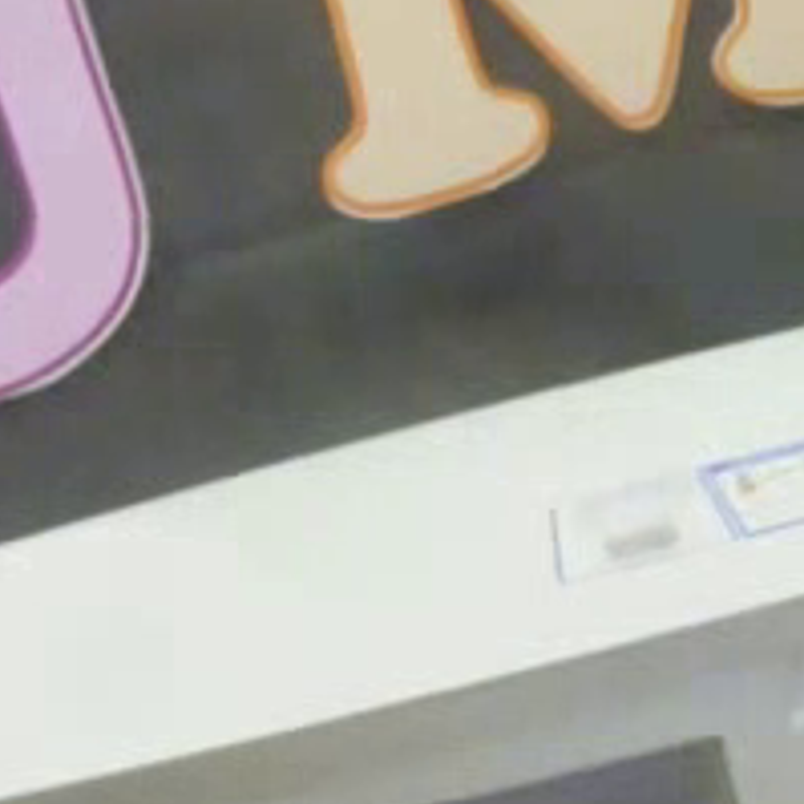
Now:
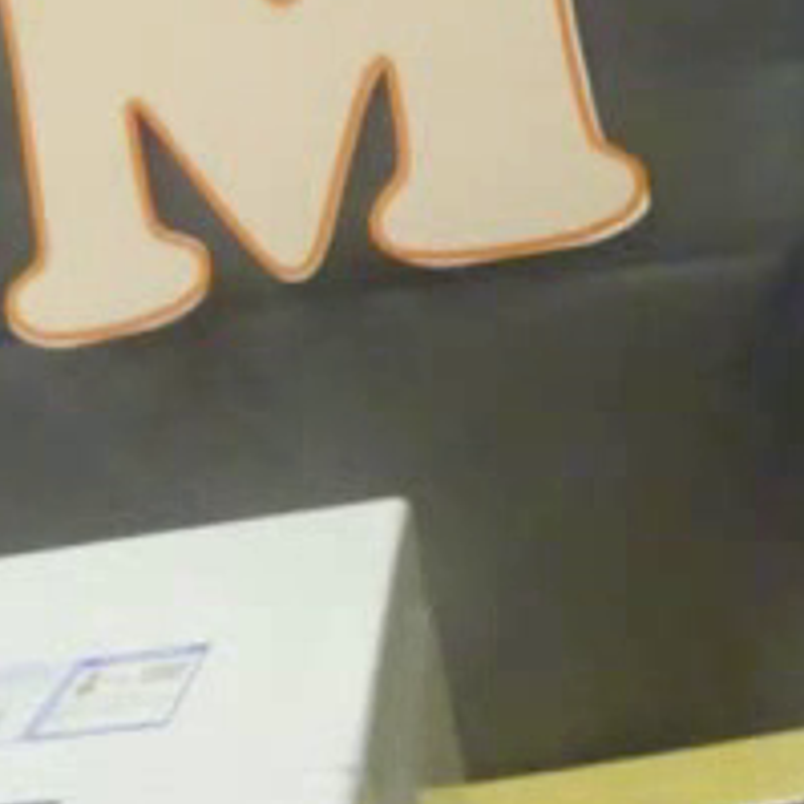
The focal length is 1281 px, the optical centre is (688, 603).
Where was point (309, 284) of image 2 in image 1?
[653, 133]
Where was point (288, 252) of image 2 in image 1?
[633, 99]
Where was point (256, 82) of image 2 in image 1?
out of view
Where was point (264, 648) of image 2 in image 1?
out of view
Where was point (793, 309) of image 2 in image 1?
out of view
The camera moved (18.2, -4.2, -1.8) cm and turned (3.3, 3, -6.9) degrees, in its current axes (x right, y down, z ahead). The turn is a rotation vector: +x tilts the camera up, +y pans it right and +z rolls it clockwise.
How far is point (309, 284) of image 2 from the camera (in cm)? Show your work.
Same point in image 1: (653, 133)
Lens distortion: too large to triangulate
Depth ~ 63.5 cm
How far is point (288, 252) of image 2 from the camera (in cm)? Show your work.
Same point in image 1: (633, 99)
Lens distortion: too large to triangulate
Depth ~ 62.5 cm
